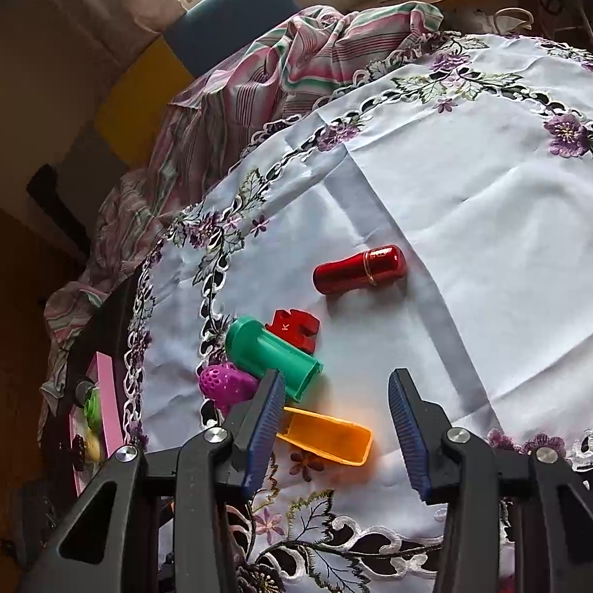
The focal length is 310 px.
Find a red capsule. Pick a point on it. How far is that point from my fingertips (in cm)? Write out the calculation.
Where the fingertips would meet: pixel (338, 377), depth ≈ 12.9 cm
Red capsule: pixel (357, 269), depth ≈ 22.6 cm
Forward = object depth − fingertip depth = 22.6 − 12.9 = 9.7 cm
Right of the fingertips ≈ 1.5 cm
Down from the fingertips ≈ -5.3 cm
Straight-line distance = √(forward² + right² + down²) = √(9.7² + 1.5² + (-5.3)²) = 11.2 cm
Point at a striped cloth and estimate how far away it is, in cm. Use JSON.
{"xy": [292, 59], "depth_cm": 40.8}
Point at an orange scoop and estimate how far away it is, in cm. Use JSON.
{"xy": [328, 436], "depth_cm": 18.2}
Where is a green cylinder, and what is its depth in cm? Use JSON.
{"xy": [270, 356], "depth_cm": 20.7}
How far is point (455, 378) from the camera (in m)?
0.174
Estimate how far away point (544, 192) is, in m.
0.195
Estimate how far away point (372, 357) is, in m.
0.210
